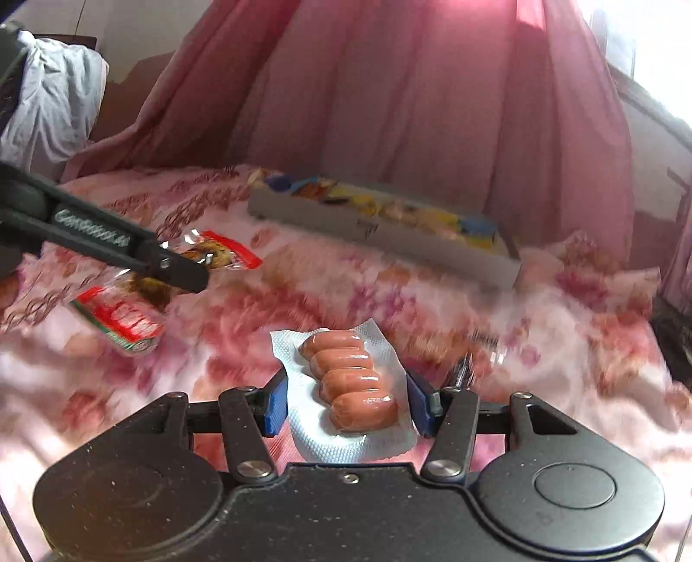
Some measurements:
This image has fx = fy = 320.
closer to camera (the spot at pixel [581, 336] vs the spot at pixel [444, 436]) ... the spot at pixel [444, 436]
greater camera distance (the spot at pixel [123, 356], the spot at pixel [569, 246]) ... the spot at pixel [569, 246]
the spot at pixel [154, 180] camera distance ... 52.8 centimeters
